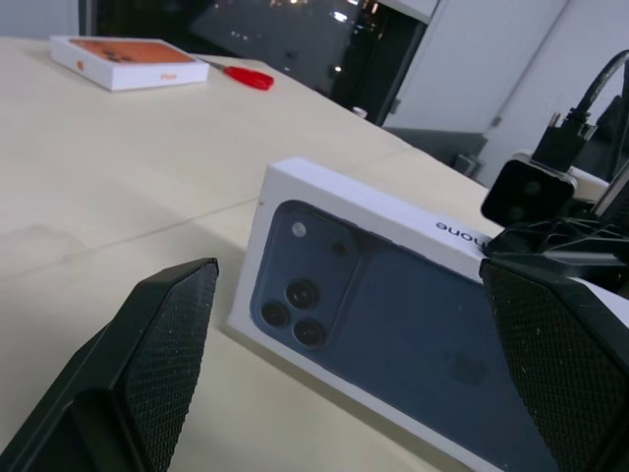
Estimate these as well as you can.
Question: How far is the spot at pixel (259, 258) located from the spot at pixel (549, 347)? I need it in centimeters.
Answer: 13.7 centimetres

Question: How far is the spot at pixel (255, 75) located from the spot at pixel (327, 305)? I need it in centimeters.
Answer: 59.8 centimetres

Question: How far is the spot at pixel (539, 331) located from the spot at pixel (53, 47)? I need it in centimeters.
Answer: 57.2 centimetres

Question: Who's closer to the camera, the spot at pixel (539, 331) or the spot at pixel (53, 47)?
Answer: the spot at pixel (539, 331)

Question: From this vantage point, how far off is the spot at pixel (327, 305)? I need it in centimeters.
Answer: 18.3 centimetres

Question: Report the depth value at the spot at pixel (564, 346). I need it in centimeters.
Answer: 6.9 centimetres

